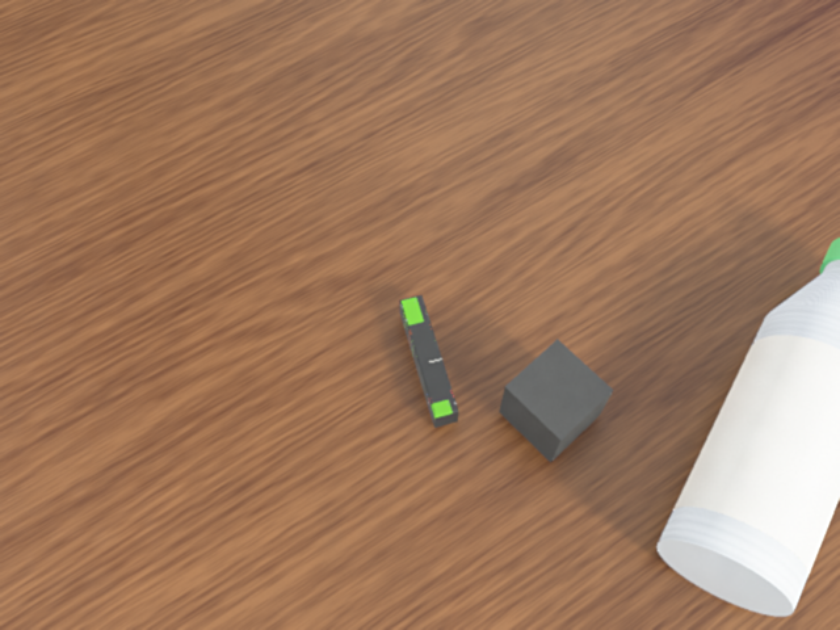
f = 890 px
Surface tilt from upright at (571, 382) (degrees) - 90°
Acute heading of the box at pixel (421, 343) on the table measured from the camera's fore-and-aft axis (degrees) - 16°
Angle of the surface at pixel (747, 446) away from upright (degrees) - 55°
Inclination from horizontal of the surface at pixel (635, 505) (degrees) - 0°
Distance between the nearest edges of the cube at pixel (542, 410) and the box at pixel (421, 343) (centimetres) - 2.0 centimetres
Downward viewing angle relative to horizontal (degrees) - 64°
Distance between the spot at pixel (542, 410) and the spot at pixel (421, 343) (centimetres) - 6.6 centimetres
